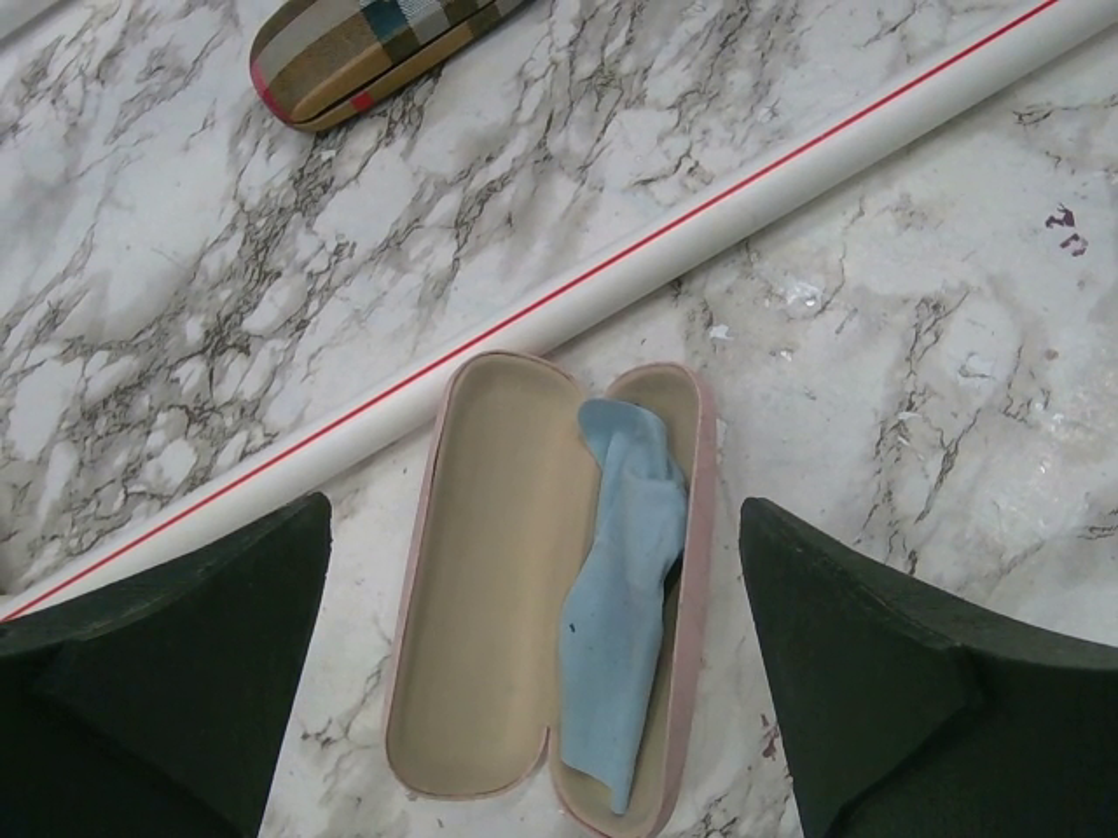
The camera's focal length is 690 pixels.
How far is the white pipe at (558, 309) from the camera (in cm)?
27.4
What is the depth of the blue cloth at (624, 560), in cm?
23.7
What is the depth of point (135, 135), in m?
0.390
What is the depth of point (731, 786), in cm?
24.0
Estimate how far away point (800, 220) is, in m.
0.281
